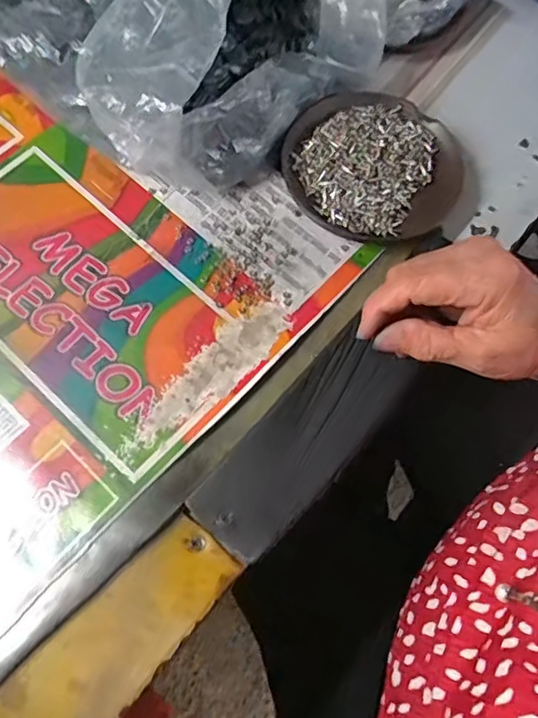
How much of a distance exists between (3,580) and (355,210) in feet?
0.94

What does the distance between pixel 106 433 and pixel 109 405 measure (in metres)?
0.02

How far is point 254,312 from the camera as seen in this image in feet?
1.15

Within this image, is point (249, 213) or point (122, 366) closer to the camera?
point (122, 366)

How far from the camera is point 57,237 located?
36.9 cm

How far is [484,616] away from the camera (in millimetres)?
318

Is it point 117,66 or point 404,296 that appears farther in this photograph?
point 117,66

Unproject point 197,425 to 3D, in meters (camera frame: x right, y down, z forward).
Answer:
(-0.040, 0.037, 0.324)

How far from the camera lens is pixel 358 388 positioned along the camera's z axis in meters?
0.33

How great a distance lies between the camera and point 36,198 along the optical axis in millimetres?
379

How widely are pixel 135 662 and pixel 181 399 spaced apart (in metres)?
0.14

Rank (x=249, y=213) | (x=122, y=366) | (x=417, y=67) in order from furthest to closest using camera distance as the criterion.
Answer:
(x=417, y=67), (x=249, y=213), (x=122, y=366)

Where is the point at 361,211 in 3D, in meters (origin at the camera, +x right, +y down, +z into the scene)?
(0.057, -0.091, 0.355)

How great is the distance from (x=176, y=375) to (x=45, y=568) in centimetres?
12.2

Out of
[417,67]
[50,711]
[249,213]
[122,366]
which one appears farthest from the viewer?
[417,67]

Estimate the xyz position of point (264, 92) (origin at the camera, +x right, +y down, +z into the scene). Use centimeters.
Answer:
(-0.3, -16.1, 35.0)

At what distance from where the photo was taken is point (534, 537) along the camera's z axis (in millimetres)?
331

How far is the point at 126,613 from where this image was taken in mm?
292

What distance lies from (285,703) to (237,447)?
264 millimetres

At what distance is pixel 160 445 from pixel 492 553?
8.30 inches

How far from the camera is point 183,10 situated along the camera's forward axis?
0.37 meters

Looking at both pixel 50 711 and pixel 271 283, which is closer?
pixel 50 711

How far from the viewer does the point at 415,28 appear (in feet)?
1.34
